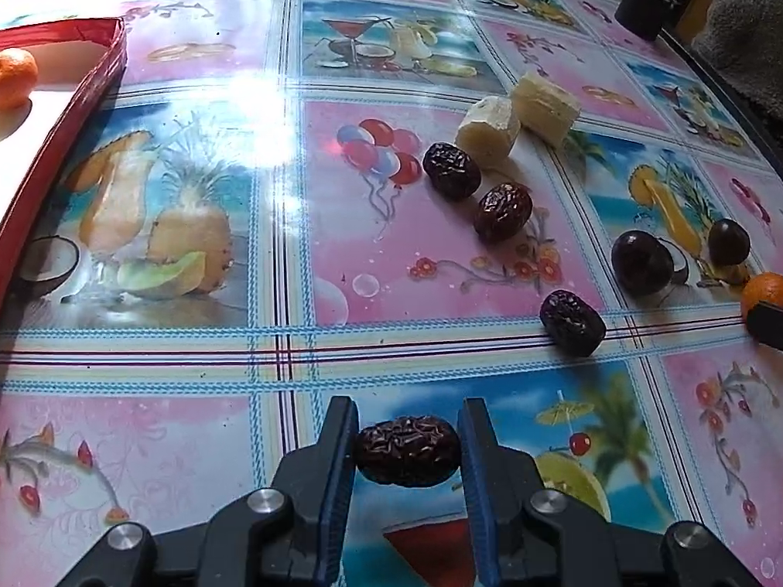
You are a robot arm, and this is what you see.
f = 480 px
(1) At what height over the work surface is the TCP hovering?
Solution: 19 mm
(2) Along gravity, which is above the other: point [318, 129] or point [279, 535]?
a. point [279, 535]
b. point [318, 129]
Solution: a
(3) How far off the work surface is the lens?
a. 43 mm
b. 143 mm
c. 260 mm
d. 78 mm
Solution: b
